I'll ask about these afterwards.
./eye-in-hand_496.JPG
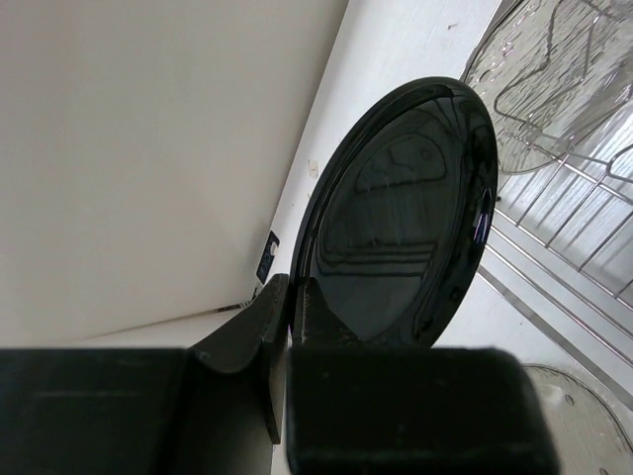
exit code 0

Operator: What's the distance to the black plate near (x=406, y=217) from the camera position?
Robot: 7.0 inches.
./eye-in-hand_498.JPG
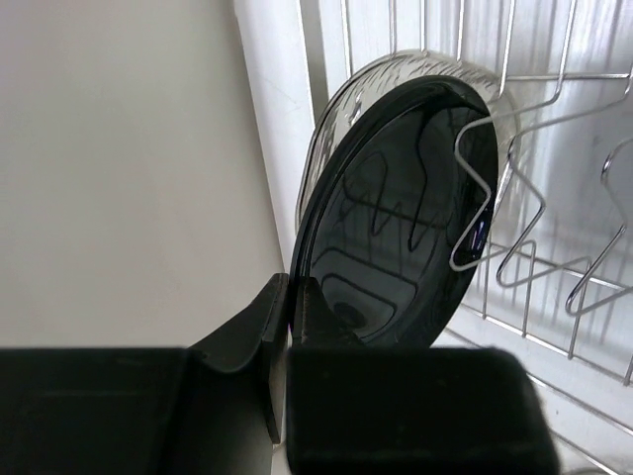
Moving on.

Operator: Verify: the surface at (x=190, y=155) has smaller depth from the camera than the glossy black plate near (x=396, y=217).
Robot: Nope.
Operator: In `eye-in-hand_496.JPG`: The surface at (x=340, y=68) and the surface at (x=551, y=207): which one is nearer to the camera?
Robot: The surface at (x=551, y=207).
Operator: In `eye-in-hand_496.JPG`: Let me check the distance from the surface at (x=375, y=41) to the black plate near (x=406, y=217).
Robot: 15.0 inches.
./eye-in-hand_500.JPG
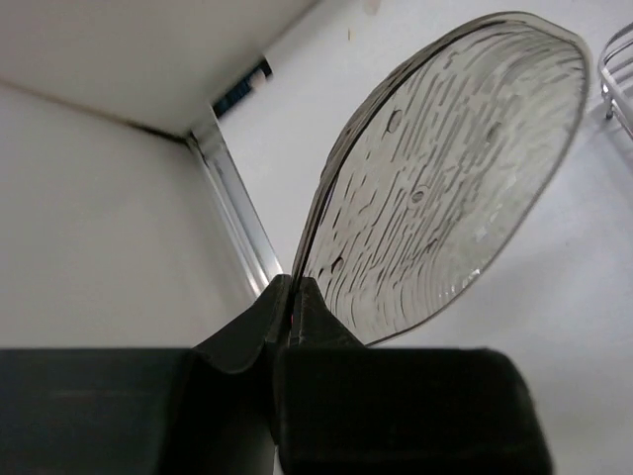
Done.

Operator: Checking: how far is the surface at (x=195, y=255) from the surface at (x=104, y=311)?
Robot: 6.6 inches.
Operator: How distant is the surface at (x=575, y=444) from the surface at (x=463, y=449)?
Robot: 18.1 inches.
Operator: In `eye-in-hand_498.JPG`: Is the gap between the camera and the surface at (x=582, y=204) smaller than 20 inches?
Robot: Yep.
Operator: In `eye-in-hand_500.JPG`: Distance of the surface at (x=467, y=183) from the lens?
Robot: 7.3 inches.
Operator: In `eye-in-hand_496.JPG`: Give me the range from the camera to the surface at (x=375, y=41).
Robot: 18.7 inches.
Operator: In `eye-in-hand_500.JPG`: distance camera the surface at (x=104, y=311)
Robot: 15.8 inches.
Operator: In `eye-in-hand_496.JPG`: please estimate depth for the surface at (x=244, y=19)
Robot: 17.8 inches.
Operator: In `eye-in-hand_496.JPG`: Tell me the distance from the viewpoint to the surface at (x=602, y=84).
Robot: 12.0 inches.
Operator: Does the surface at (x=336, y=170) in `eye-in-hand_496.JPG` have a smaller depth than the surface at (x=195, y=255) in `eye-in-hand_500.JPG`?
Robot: Yep.
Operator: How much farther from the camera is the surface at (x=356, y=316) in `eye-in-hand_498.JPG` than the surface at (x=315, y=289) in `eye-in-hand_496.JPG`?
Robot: 2.1 inches.
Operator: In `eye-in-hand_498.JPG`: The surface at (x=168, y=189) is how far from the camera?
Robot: 18.8 inches.
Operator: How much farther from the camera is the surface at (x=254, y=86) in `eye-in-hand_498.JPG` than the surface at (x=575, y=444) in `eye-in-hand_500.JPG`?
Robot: 4.5 inches.
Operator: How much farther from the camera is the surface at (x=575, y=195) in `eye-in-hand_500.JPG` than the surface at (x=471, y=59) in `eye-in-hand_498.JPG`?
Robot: 4.7 inches.
